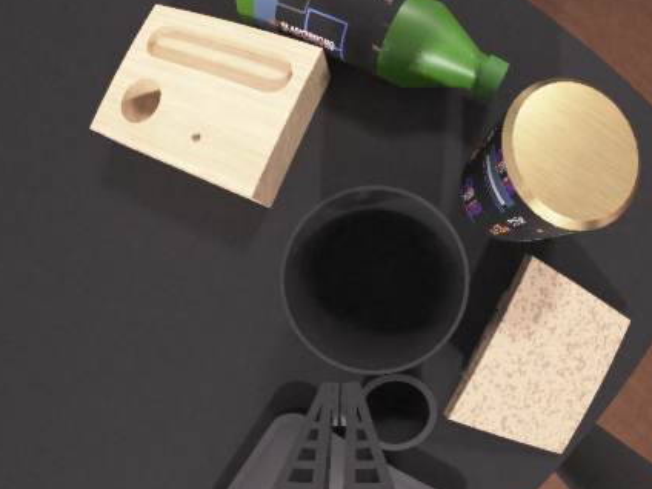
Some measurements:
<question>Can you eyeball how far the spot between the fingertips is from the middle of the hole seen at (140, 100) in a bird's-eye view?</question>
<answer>21.4 cm.</answer>
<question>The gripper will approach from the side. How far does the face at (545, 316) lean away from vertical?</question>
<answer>73 deg.</answer>
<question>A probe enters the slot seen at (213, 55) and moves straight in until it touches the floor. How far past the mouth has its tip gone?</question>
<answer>0.9 cm.</answer>
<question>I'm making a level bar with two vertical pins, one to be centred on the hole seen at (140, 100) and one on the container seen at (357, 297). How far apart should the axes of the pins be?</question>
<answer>19.5 cm.</answer>
